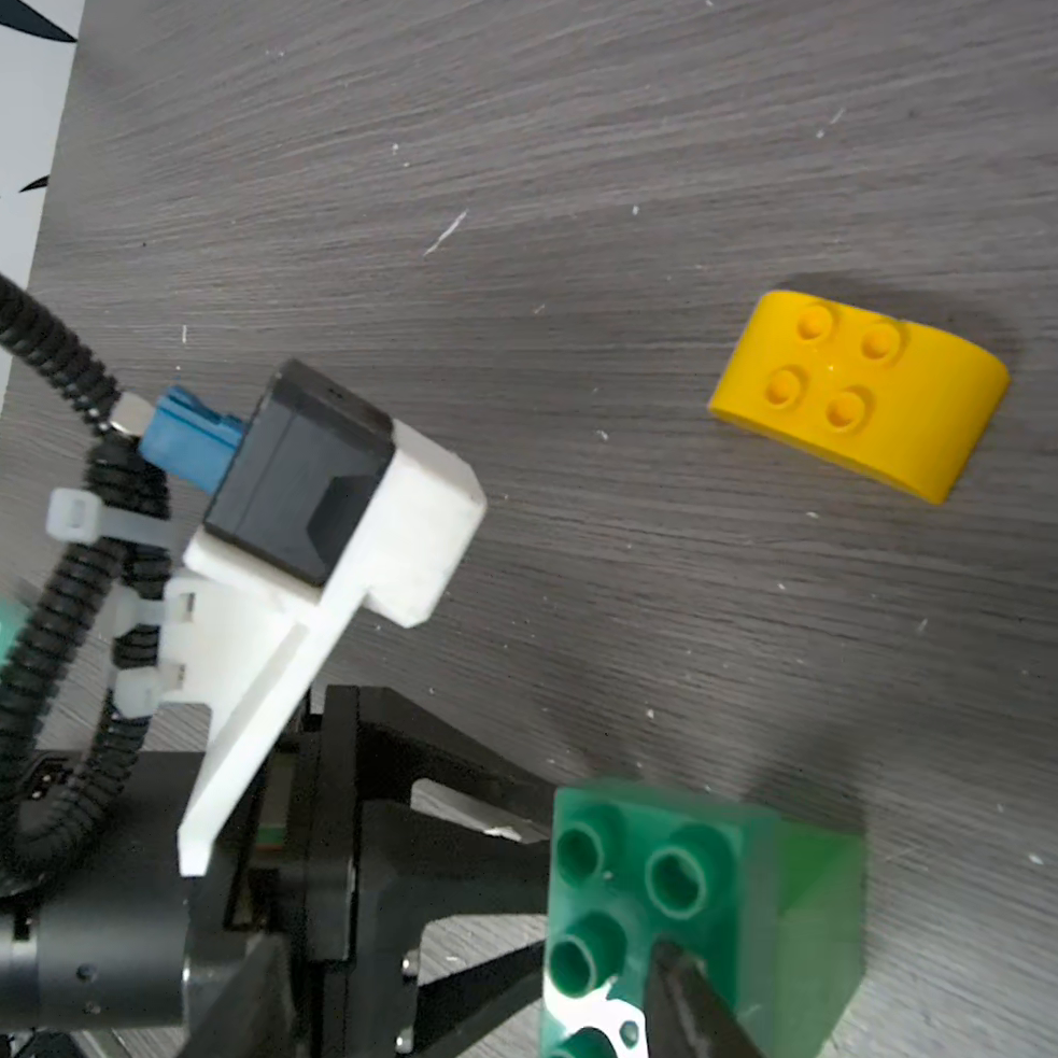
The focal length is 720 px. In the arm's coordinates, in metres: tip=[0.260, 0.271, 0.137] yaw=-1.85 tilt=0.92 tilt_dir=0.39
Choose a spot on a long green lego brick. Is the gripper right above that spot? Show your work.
Long green lego brick: at (676, 865)
Going straight down, the gripper lands at: (584, 932)
Error right in the image ~ 0.015 m
Error up in the image ~ 0.010 m
Image right, in the arm's axes = (cos(yaw), sin(yaw)) = (cos(-1.85), sin(-1.85)) = (-0.276, -0.961)
Image up, in the arm's axes = (-sin(yaw), cos(yaw)) = (0.961, -0.276)
Move = error right * image right + error up * image up = 0.015 * (-0.276, -0.961) + 0.010 * (0.961, -0.276) = (0.005, -0.017) m
Goal = tip + move = (0.260, 0.271) + (0.005, -0.017) = (0.265, 0.254) m
Length of the move = sqrt(0.005**2 + (-0.017)**2) = 0.018 m
Lined up (within 0.02 m)? 0.018 < 0.02, so yes
